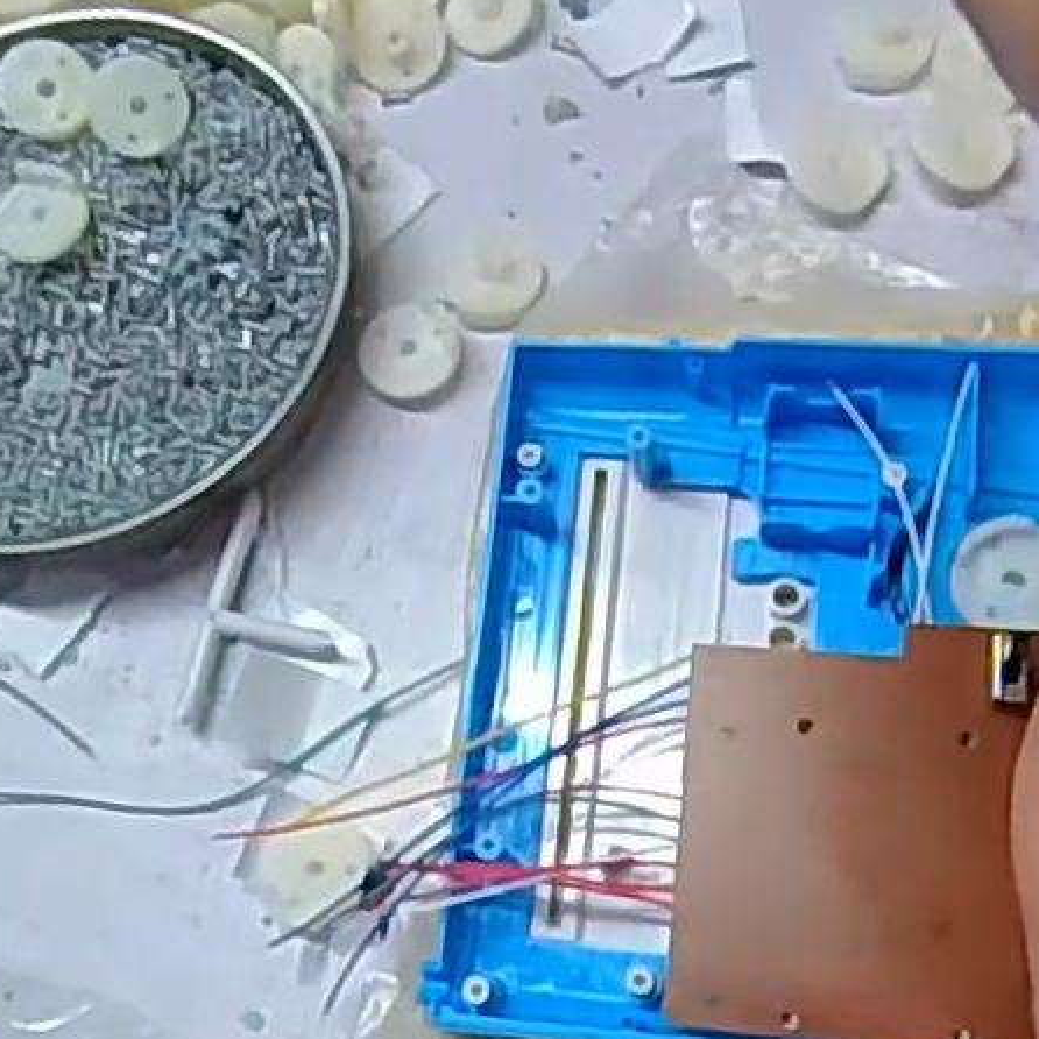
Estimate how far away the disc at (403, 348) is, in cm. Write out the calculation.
Edges: (410, 301), (410, 408)
True size ≈ 2.4 cm
Size in pixels = 408 - 301 = 107 px
Focal length ≈ 1560 px
Depth = focal length · true size / size in pixels = 1560 · 2.4 / 107 = 35.0 cm
